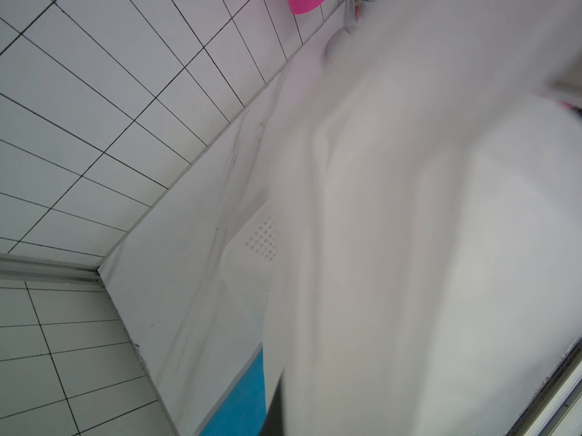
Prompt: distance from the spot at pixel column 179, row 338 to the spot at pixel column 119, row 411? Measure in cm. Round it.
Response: 15

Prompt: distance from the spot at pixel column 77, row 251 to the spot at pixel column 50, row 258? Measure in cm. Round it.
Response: 4

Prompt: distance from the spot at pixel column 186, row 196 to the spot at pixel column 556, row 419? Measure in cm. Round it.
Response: 69

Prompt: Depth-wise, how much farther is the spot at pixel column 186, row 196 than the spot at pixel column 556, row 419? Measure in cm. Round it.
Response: 27

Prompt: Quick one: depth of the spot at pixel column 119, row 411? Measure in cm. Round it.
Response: 46

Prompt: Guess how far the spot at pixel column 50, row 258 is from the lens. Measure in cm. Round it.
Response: 51

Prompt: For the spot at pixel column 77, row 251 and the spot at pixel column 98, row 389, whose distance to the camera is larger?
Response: spot at pixel column 77, row 251

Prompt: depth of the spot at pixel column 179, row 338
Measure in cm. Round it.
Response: 47

